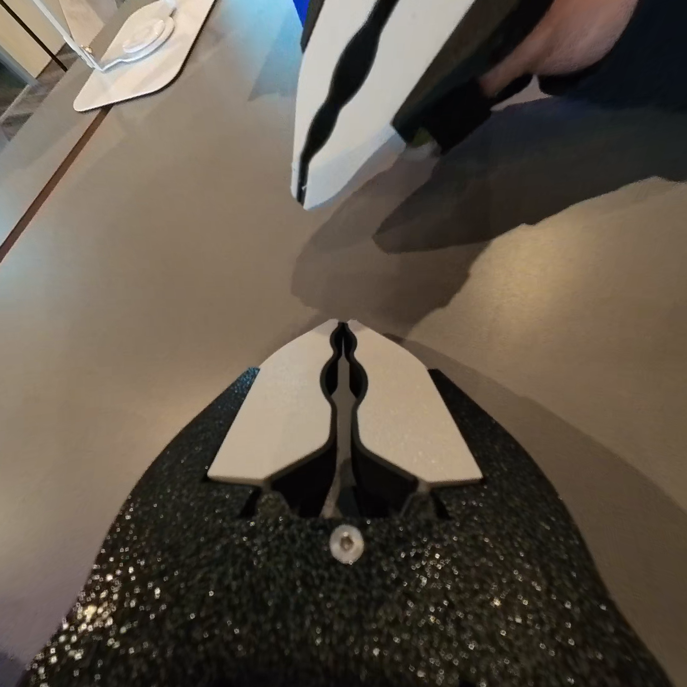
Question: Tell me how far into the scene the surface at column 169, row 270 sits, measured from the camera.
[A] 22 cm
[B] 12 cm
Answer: [A]

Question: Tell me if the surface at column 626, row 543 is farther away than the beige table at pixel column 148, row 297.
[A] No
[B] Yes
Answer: [A]

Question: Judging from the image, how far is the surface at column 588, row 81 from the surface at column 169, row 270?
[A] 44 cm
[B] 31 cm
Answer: [B]

